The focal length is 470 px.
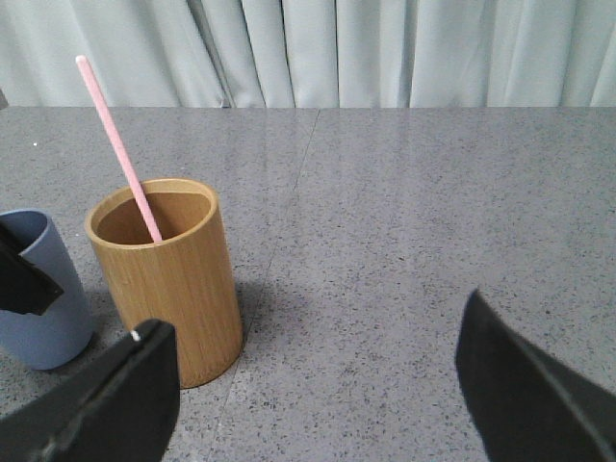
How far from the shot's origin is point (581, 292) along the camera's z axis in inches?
15.65

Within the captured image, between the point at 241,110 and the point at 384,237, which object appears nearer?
the point at 384,237

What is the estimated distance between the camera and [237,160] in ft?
2.061

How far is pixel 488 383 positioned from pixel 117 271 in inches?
9.46

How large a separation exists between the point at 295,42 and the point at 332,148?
7.25 inches

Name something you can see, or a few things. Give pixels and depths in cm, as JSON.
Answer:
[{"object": "bamboo holder", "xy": [173, 280], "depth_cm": 28.9}, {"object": "bare worktop", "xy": [432, 213], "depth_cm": 50.4}, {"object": "blue cup", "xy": [50, 337], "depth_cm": 33.9}, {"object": "chopstick", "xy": [117, 147], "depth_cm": 31.7}]

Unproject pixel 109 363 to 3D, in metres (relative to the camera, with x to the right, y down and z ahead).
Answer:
(-0.037, 0.027, 0.090)

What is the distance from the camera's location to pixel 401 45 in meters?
0.686

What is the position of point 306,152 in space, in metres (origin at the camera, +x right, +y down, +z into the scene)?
(0.002, -0.090, 0.634)

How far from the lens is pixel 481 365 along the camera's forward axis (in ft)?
0.329

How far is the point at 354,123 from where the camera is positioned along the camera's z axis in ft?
2.289

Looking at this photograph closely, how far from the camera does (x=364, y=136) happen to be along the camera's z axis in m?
0.663

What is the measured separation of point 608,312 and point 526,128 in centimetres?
34.1

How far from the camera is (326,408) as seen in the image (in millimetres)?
325

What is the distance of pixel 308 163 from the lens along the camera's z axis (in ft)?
1.999

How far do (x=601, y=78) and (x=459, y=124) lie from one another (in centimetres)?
20.5

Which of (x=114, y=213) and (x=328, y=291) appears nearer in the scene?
(x=114, y=213)

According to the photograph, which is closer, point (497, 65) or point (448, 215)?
point (448, 215)
